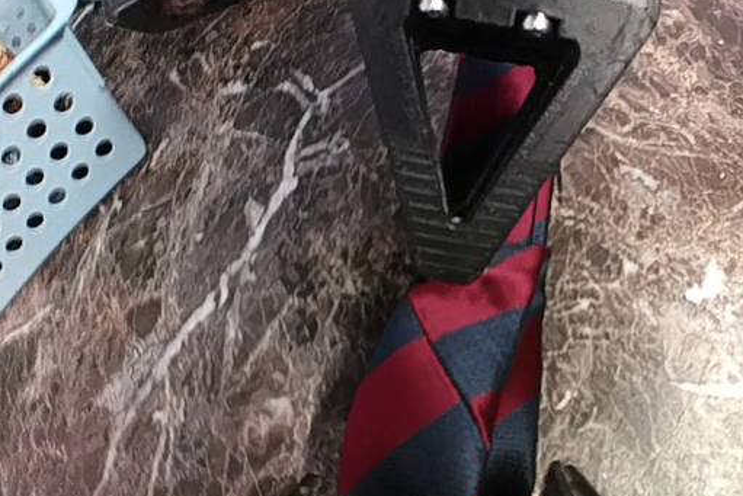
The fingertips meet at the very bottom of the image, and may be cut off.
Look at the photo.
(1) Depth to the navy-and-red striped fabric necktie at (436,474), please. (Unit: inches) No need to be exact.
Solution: Its depth is about 4 inches.
